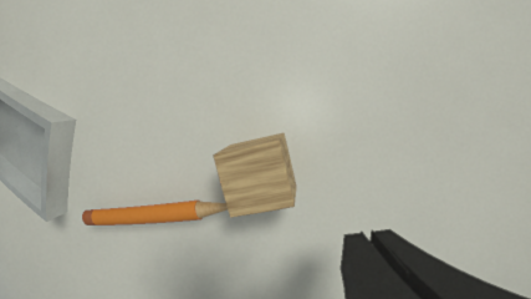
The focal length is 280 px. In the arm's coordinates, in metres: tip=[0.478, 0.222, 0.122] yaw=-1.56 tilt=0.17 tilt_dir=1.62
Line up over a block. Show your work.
Block: at (256, 176)
Where the gripper would land: (348, 204)
Error right in the image ≈ -0.041 m
Error up in the image ≈ 0.021 m
Image right, in the arm's axes = (cos(yaw), sin(yaw)) = (cos(-1.56), sin(-1.56)) = (0.011, -1.000)
Image up, in the arm's axes = (-sin(yaw), cos(yaw)) = (1.000, 0.011)
Move = error right × image right + error up × image up = -0.041 × (0.011, -1.000) + 0.021 × (1.000, 0.011) = (0.021, 0.041) m
New position = tip + move = (0.478, 0.222) + (0.021, 0.041) = (0.499, 0.263) m
Length of the move = √(0.021² + 0.041²) = 0.046 m
Lined up before moving (within 0.02 m)? 0.046 ≥ 0.02, so no
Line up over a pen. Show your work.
Pen: at (153, 213)
Where the gripper would land: (348, 204)
Error right in the image ≈ -0.099 m
Error up in the image ≈ -0.007 m
Image right, in the arm's axes = (cos(yaw), sin(yaw)) = (cos(-1.56), sin(-1.56)) = (0.011, -1.000)
Image up, in the arm's axes = (-sin(yaw), cos(yaw)) = (1.000, 0.011)
Move = error right × image right + error up × image up = -0.099 × (0.011, -1.000) + (-0.007) × (1.000, 0.011) = (-0.008, 0.099) m
New position = tip + move = (0.478, 0.222) + (-0.008, 0.099) = (0.470, 0.321) m
Length of the move = √((-0.008)² + 0.099²) = 0.099 m
Lined up before moving (within 0.02 m)? 0.099 ≥ 0.02, so no
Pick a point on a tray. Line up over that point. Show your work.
Tray: at (23, 146)
Where the gripper would land: (348, 204)
Error right in the image ≈ -0.228 m
Error up in the image ≈ 0.023 m
Image right, in the arm's axes = (cos(yaw), sin(yaw)) = (cos(-1.56), sin(-1.56)) = (0.011, -1.000)
Image up, in the arm's axes = (-sin(yaw), cos(yaw)) = (1.000, 0.011)
Move = error right × image right + error up × image up = -0.228 × (0.011, -1.000) + 0.023 × (1.000, 0.011) = (0.020, 0.228) m
New position = tip + move = (0.478, 0.222) + (0.020, 0.228) = (0.498, 0.450) m
Length of the move = √(0.020² + 0.228²) = 0.229 m
Lined up before moving (within 0.02 m)? 0.229 ≥ 0.02, so no
